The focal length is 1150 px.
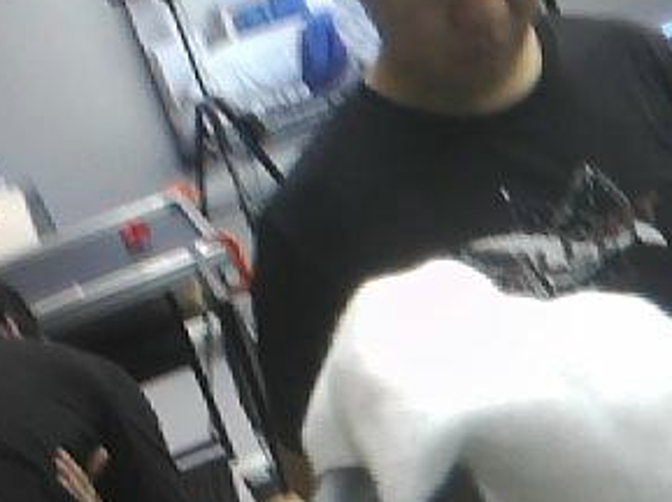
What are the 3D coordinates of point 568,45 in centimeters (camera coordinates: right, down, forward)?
(17.7, -15.7, 86.7)

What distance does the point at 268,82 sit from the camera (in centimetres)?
465.2

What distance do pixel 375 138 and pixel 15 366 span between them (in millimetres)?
667

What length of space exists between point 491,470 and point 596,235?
738 mm

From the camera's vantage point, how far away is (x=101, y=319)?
2.435 metres

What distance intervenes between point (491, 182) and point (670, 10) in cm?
423.3

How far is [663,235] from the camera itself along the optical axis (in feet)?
2.772

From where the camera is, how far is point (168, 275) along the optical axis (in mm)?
2419

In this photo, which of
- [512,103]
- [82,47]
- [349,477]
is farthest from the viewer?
[82,47]

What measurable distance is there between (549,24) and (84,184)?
154.66 inches

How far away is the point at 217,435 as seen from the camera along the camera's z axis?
2458 millimetres

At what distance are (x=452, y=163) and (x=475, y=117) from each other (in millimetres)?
38

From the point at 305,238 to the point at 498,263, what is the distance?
0.155 m

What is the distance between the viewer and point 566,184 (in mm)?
842

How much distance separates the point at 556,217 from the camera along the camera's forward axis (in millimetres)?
839

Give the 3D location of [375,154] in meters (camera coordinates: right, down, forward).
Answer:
(0.030, -0.073, 0.868)

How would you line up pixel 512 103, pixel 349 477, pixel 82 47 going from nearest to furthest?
1. pixel 349 477
2. pixel 512 103
3. pixel 82 47

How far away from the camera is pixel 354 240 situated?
872 millimetres

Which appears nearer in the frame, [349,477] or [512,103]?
[349,477]

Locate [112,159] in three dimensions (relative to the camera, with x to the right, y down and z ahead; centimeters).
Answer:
(-88.7, -36.7, 463.0)

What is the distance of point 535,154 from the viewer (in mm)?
843
